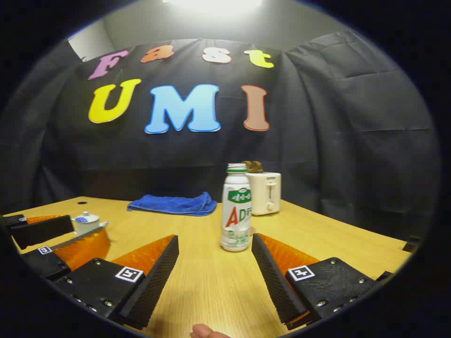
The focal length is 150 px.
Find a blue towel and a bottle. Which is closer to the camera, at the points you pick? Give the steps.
Blue towel: pixel (179, 205), depth ≈ 52.5 cm
Bottle: pixel (236, 200), depth ≈ 25.5 cm
Comparison: 25.5 < 52.5
Answer: bottle
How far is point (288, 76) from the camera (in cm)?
70.3
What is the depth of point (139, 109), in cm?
59.9
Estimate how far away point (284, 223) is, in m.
0.394
